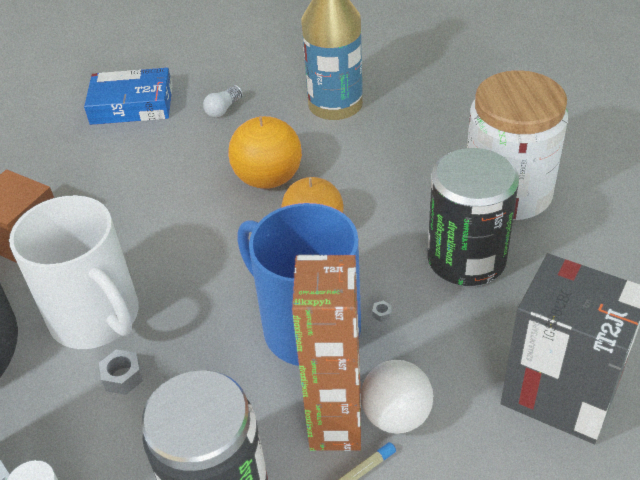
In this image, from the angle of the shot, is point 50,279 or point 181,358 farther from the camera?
point 181,358

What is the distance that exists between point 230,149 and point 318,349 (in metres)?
0.343

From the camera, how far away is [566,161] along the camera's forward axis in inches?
34.77

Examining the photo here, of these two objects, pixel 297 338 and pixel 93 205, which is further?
pixel 93 205

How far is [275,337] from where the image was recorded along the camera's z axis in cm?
70.6

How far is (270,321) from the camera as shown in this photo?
0.694m

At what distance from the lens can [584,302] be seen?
0.593 m

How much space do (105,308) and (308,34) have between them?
36.7 centimetres

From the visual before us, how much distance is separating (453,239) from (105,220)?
11.91 inches

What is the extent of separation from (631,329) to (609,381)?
0.144 feet

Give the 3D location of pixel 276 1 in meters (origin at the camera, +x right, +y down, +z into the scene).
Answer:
(-0.060, -0.327, 1.146)

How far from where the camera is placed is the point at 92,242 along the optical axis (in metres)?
0.762

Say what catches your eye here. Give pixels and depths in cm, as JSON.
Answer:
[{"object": "mug", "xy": [79, 279], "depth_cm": 68.4}]

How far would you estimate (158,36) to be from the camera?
1100mm

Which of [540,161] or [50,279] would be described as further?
[540,161]

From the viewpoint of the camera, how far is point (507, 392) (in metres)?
0.664

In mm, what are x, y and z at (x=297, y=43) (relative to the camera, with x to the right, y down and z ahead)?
(-29, -251, 1070)

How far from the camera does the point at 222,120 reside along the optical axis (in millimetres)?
966
